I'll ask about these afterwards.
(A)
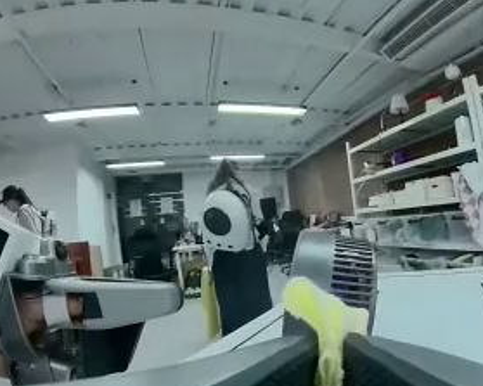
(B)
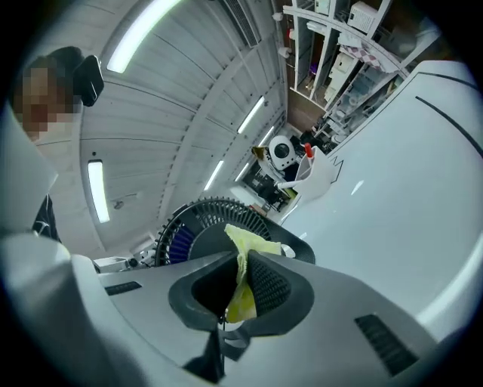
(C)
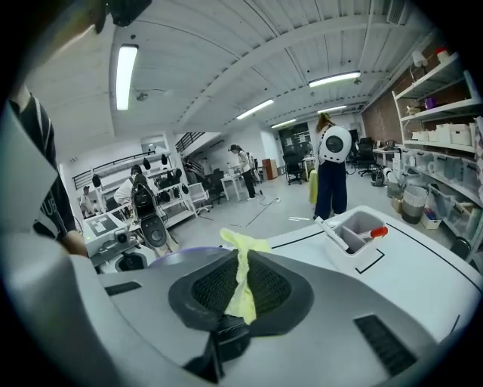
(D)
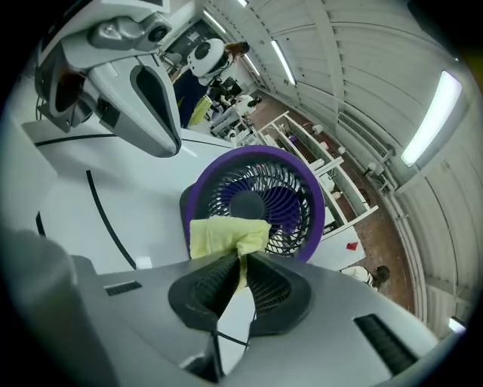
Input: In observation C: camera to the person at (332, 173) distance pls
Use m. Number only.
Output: 1.22
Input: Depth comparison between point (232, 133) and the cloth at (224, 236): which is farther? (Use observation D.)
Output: point (232, 133)
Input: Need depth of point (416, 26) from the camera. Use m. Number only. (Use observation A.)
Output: 1.86
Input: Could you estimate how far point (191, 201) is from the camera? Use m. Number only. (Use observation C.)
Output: 3.04
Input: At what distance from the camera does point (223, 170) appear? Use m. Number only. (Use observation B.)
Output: 4.96
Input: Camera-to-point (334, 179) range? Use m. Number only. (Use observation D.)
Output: 2.04
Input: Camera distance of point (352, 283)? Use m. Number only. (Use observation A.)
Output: 0.21
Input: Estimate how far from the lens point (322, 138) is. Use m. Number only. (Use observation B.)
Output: 3.35
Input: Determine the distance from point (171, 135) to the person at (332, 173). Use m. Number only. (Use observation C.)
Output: 3.97
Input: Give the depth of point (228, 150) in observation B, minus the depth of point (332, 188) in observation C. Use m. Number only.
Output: 2.77
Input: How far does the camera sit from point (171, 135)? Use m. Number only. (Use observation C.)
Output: 2.86
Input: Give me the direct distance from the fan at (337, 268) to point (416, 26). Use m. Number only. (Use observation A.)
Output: 2.77
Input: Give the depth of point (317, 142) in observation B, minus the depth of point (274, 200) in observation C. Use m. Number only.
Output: 0.64
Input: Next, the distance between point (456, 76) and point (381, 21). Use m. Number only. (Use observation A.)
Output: 0.88
